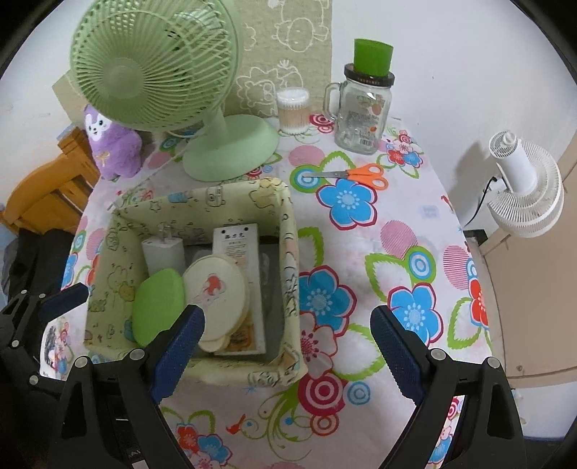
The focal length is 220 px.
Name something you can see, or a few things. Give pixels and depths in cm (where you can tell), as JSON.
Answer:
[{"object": "green rounded case", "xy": [157, 303], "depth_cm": 18.1}, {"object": "cotton-swab tub", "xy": [293, 108], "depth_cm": 31.4}, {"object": "white plug charger", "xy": [164, 253], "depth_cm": 20.4}, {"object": "pale green printed fabric box", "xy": [202, 206], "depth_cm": 19.5}, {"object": "green lid", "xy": [373, 58]}, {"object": "white fan", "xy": [523, 188]}]

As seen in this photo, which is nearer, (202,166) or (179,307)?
(179,307)

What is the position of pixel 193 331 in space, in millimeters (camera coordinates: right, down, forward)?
(-46, 41, 96)

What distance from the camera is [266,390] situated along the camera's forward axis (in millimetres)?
194

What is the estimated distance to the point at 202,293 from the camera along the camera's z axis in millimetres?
175

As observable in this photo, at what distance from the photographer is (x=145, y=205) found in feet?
0.620

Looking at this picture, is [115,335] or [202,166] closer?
[115,335]

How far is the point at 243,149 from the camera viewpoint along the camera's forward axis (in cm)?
32.6

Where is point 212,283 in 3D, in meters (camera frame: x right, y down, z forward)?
(-0.062, 0.030, 0.176)

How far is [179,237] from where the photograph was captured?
0.230m

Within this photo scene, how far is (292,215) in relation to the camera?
0.556ft

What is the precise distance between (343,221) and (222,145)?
22.9 cm

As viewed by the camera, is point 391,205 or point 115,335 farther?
point 391,205

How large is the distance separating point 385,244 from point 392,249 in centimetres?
1.1

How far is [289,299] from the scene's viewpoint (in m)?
0.138

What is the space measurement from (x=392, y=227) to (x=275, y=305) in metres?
0.178

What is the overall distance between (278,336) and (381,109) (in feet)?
1.051

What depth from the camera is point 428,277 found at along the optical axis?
0.234m
